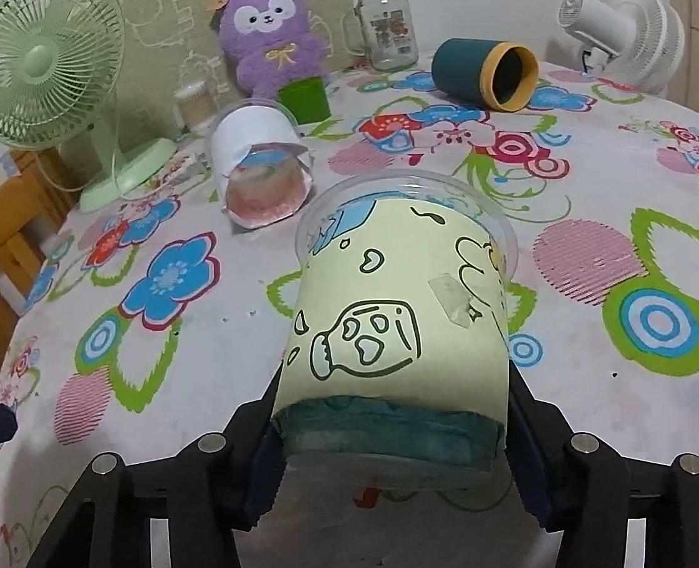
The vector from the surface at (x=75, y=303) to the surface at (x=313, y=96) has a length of thirty-one centimetres.
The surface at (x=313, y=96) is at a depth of thirty-seven centimetres.
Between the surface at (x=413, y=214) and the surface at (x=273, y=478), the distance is eight centimetres.
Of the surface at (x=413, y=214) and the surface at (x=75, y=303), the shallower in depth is the surface at (x=413, y=214).
